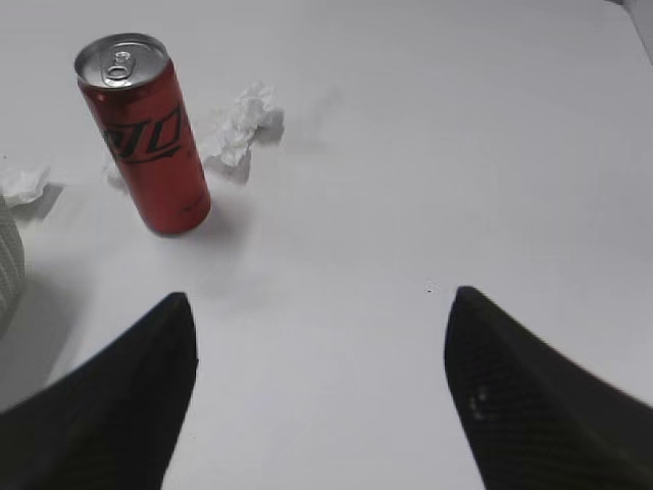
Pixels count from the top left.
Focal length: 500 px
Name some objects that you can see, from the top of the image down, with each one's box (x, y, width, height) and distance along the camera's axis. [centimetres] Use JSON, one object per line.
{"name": "red soda can", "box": [74, 34, 136, 200], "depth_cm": 28.0}
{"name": "crumpled white tissue", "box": [198, 82, 77, 85], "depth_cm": 43.1}
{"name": "crumpled white tissue", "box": [0, 166, 50, 42], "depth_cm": 39.5}
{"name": "gray woven container", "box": [0, 195, 24, 130], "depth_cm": 32.2}

